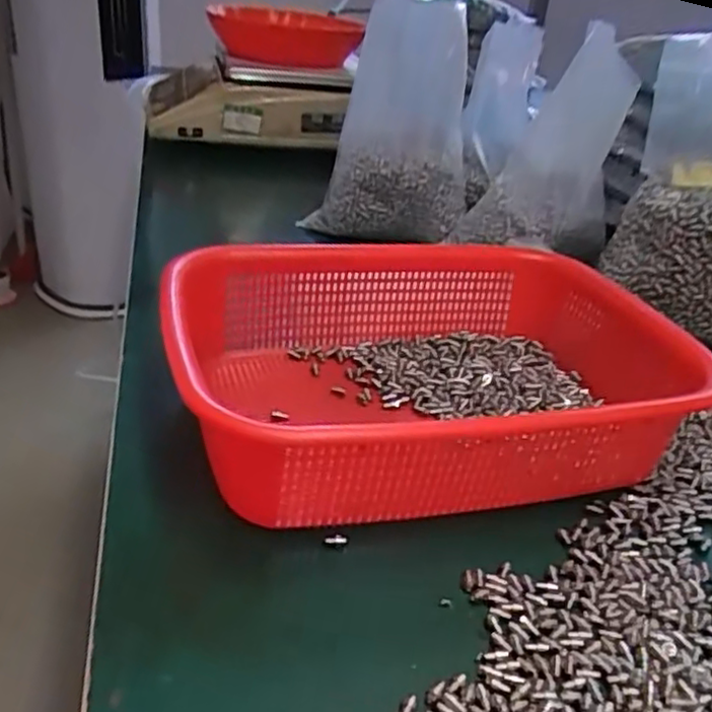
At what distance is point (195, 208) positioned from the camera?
108.7cm

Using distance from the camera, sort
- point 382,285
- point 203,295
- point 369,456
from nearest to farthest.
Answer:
point 369,456 < point 203,295 < point 382,285

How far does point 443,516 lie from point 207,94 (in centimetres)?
81.5

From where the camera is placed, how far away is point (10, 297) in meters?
2.50

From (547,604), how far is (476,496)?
0.199 ft

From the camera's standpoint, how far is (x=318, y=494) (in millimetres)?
315

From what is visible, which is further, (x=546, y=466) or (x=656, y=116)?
(x=656, y=116)

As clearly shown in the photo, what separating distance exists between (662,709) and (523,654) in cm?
5.3

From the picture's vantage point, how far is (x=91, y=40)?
7.872ft

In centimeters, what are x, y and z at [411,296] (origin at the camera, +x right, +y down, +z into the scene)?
(3.9, -4.2, 49.5)

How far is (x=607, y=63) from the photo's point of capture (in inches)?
26.09

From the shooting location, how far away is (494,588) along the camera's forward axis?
1.024 ft

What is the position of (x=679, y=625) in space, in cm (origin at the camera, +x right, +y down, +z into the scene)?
(14.0, 11.7, 30.2)

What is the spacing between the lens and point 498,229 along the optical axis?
2.097 ft

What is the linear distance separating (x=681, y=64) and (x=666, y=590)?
43.3 centimetres

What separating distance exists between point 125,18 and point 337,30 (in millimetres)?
1751

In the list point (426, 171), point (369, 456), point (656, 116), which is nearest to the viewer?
point (369, 456)

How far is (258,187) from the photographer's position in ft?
3.11

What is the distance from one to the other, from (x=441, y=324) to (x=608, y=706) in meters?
0.29

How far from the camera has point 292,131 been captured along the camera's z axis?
3.277 feet

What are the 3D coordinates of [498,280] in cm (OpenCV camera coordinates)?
(10.1, -5.3, 49.8)

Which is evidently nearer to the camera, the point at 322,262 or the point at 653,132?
the point at 322,262

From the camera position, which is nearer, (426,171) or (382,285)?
(382,285)
